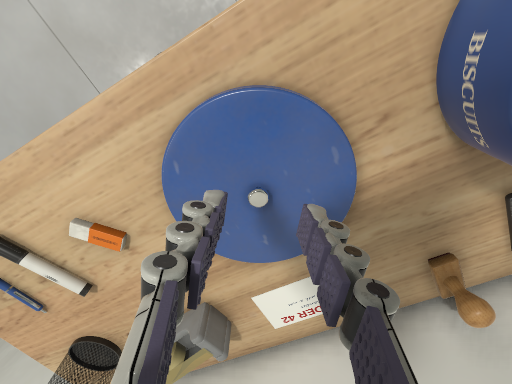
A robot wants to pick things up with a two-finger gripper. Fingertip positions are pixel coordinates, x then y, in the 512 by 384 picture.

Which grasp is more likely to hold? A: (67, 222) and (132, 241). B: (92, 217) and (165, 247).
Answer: A

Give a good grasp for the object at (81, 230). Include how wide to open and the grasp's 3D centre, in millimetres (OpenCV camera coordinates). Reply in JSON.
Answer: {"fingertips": [[98, 246], [102, 218]], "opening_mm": 46, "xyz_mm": [-188, 50, 324]}

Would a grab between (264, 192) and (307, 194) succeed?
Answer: No

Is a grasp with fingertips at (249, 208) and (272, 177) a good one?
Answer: Yes

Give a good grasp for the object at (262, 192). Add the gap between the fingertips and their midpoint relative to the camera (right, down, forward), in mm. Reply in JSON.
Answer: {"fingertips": [[236, 192], [279, 193]], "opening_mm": 43, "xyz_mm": [2, 1, 272]}

